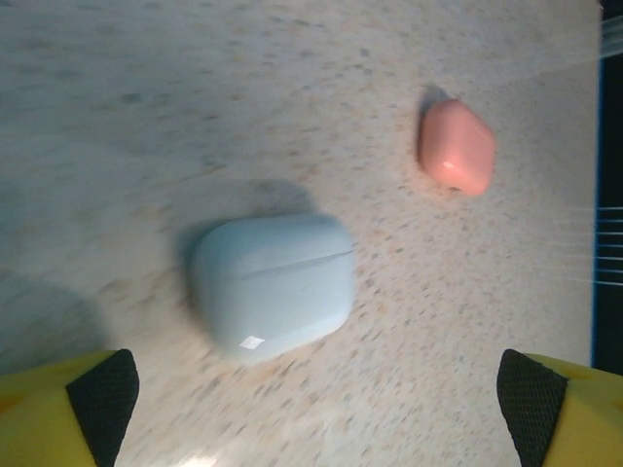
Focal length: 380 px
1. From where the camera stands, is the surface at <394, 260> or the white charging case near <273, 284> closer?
The white charging case near <273, 284> is the nearer one.
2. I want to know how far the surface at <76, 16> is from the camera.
Depth: 95 mm.
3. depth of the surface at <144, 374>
Around 107 mm.
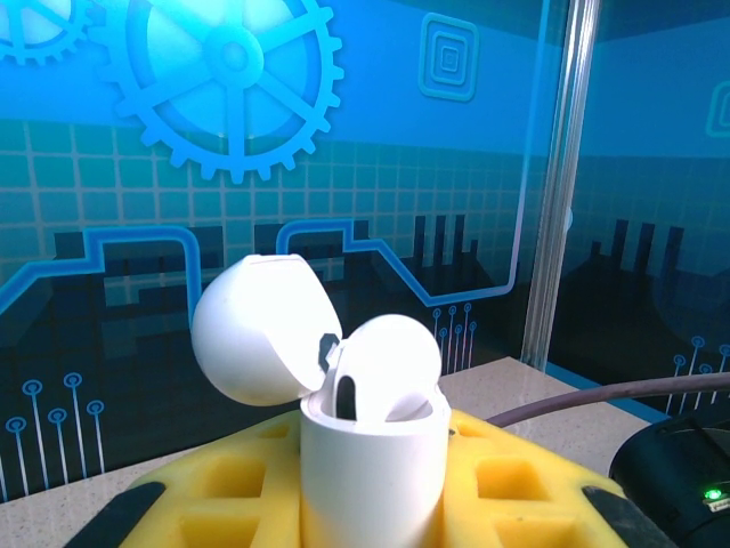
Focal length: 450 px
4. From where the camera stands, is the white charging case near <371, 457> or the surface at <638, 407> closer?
The white charging case near <371, 457> is the nearer one.
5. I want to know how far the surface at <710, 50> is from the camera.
Depth: 638 mm.
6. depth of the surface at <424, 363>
Around 64 mm.
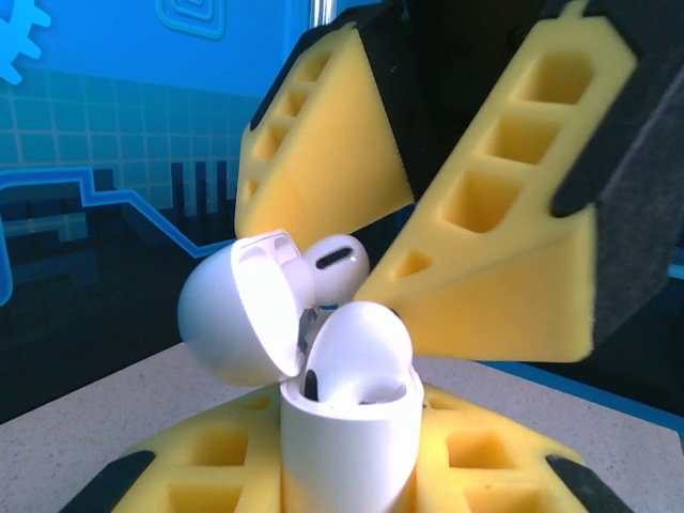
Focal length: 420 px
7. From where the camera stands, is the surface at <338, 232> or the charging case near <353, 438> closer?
The charging case near <353, 438> is the nearer one.
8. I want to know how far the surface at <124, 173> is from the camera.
Depth: 556 mm.
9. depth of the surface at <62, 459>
Around 447 mm.
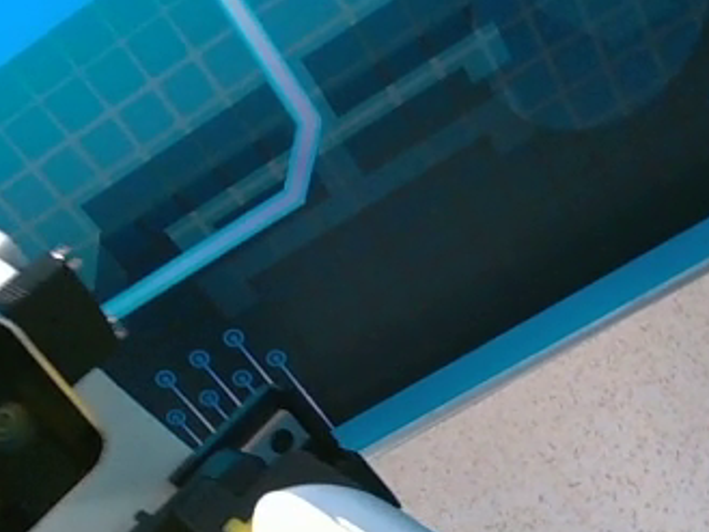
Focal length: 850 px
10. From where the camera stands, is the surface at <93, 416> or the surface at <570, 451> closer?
The surface at <93, 416> is the nearer one.
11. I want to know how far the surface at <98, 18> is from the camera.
Depth: 605 mm.
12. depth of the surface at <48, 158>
Around 644 mm.
